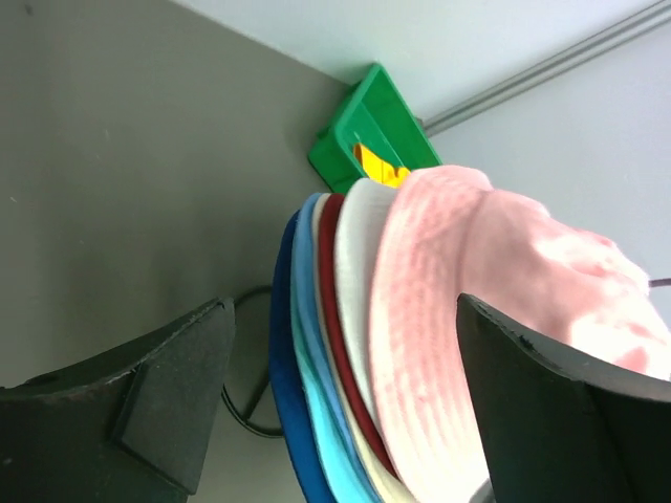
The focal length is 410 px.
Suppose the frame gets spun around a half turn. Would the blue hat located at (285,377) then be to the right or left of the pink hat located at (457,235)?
Right

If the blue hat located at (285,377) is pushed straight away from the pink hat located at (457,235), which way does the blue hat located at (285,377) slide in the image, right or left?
Left

